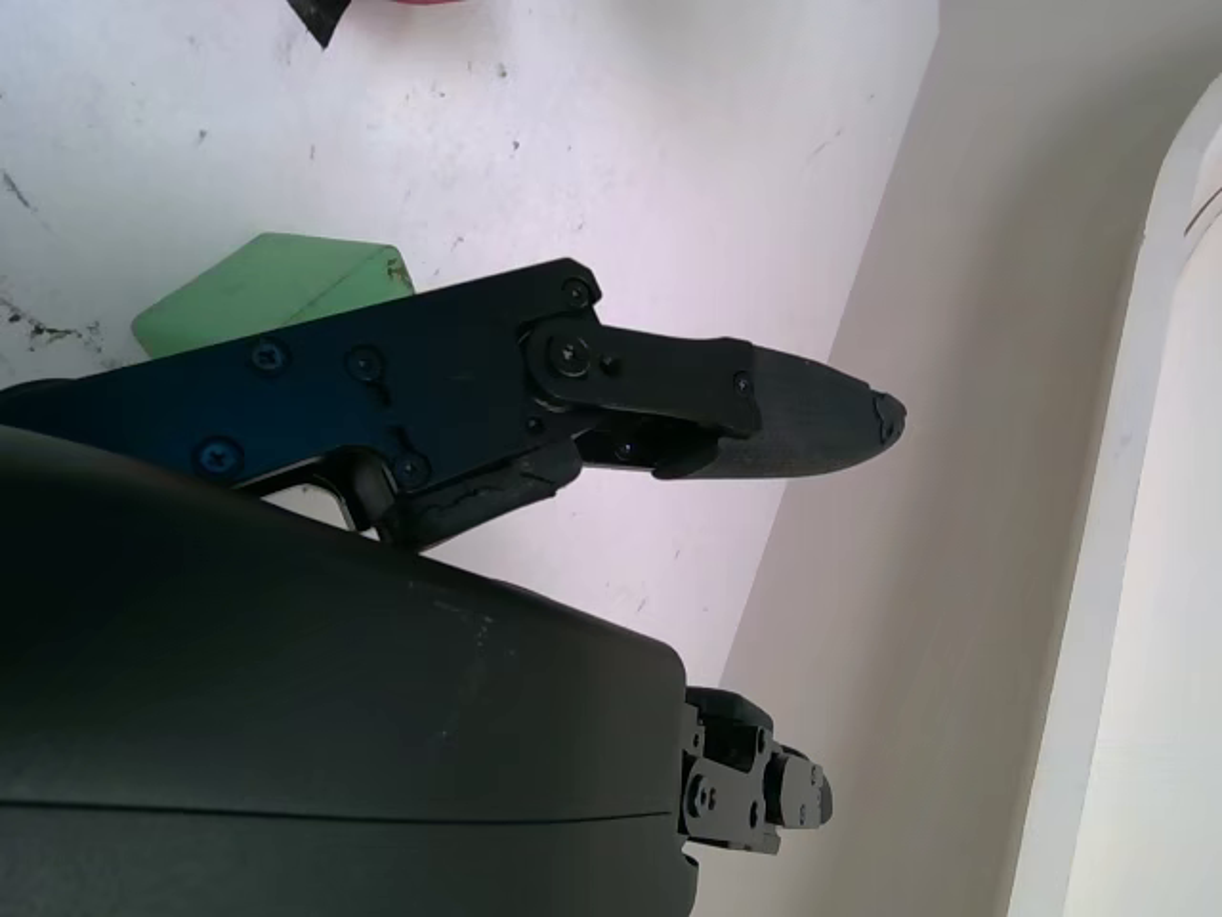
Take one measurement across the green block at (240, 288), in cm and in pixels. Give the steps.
Physical size ≈ 6.5 cm
Edges: (144, 312), (396, 250)
Size in pixels = sqrt((396 - 144)^2 + (312 - 250)^2) = 260 px
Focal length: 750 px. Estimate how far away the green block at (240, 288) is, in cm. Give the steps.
Distance from the camera = focal length * physical size / size in pixels = 750 * 6.5 / 260 = 18.8 cm
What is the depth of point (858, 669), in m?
0.803
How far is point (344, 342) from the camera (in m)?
0.081
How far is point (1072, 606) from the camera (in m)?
0.639
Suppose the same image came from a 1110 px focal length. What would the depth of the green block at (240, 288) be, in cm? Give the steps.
Distance from the camera = focal length * physical size / size in pixels = 1110 * 6.5 / 260 = 27.8 cm
